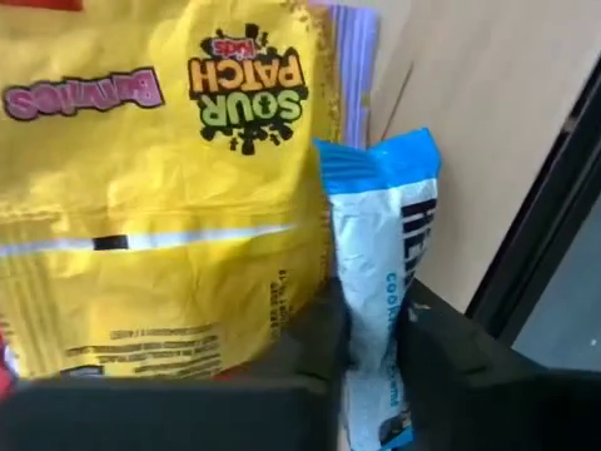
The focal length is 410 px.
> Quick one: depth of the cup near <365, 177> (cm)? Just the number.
Not in view.
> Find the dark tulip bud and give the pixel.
Not in this picture.
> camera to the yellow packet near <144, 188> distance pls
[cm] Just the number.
8.1
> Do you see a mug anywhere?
No.
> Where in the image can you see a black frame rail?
<581, 188>
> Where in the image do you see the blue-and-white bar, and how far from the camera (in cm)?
<377, 214>, 8.1cm
